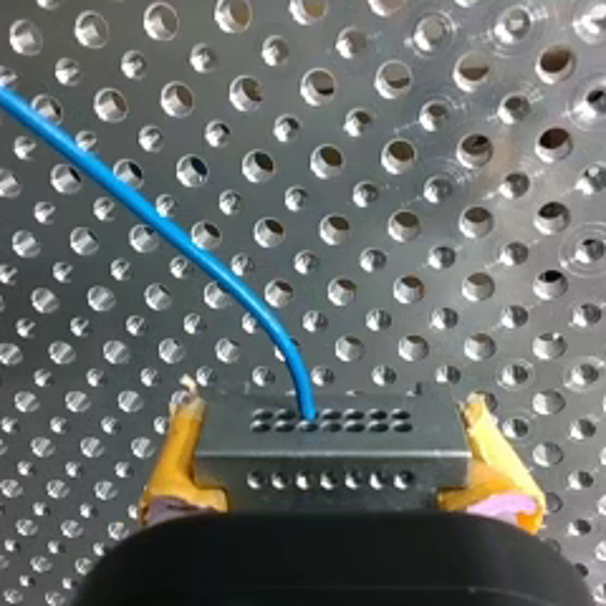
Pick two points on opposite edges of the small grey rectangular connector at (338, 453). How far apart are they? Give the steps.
Physical size ~ 4.0 cm
Opposite edges: (198, 452), (468, 455)
Apparent size = sqrt((468 - 198)**2 + (455 - 452)**2) = 270 px
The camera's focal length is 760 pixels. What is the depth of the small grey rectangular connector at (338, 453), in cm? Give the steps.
Depth = focal length * physical size / apparent size = 760 * 4.0 / 270 = 11.3 cm
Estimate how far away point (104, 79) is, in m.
0.212
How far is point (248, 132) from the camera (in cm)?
21.2
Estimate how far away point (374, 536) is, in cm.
8.1
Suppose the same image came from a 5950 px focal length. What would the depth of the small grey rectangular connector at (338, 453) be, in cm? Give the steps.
Depth = focal length * physical size / apparent size = 5950 * 4.0 / 270 = 88.1 cm
